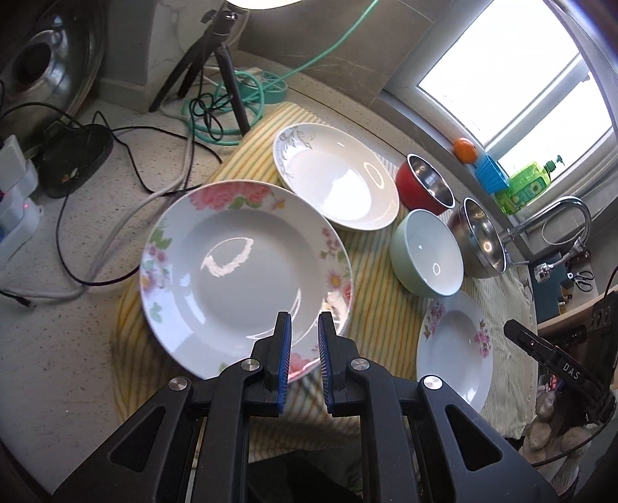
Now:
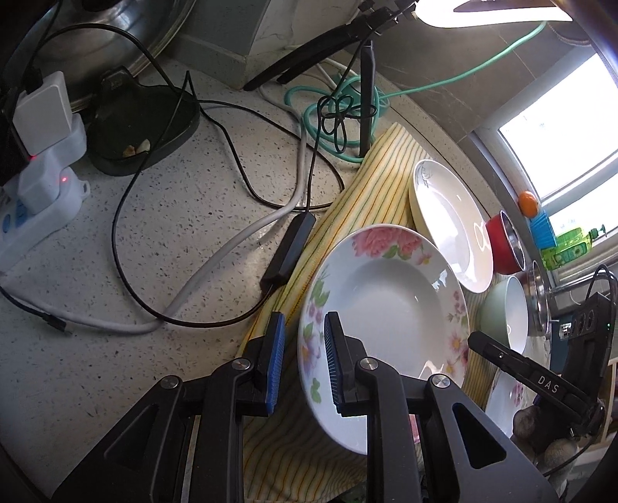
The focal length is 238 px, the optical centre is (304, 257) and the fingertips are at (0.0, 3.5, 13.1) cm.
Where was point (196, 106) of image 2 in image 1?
[109, 135]
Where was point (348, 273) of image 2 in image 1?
[192, 225]
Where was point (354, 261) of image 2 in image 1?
[197, 215]
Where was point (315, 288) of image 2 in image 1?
[154, 235]
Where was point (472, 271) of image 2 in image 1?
[371, 213]
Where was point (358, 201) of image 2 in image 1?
[221, 173]
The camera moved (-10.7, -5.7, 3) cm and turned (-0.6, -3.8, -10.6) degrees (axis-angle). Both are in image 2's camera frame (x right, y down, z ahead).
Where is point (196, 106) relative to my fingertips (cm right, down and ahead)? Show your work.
Same point in image 1: (109, 135)
Lens distortion: too large to triangulate
Estimated depth ≈ 20.1 cm
Right of the camera ≈ -11.7 cm
Down from the camera ≈ -16.3 cm
From the fingertips = (right, down, depth) − fingertips = (-11.7, -16.3, 20.1) − (0.0, 3.5, 13.1) = (-11.7, -19.8, 7.0) cm
Between the fingers? no
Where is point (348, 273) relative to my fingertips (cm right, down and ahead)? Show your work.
Same point in image 1: (192, 225)
Lens distortion: too large to triangulate
Estimated depth ≈ 16.3 cm
Right of the camera = (x − centre x) × depth ÷ focal length = (348 − 304) × 16.3 ÷ 238 = 3.0 cm
Down from the camera = (y − centre y) × depth ÷ focal length = (273 − 257) × 16.3 ÷ 238 = 1.1 cm
From the fingertips = (right, down, depth) − fingertips = (3.0, 1.1, 16.3) − (0.0, 3.5, 13.1) = (3.0, -2.4, 3.2) cm
Between the fingers? no
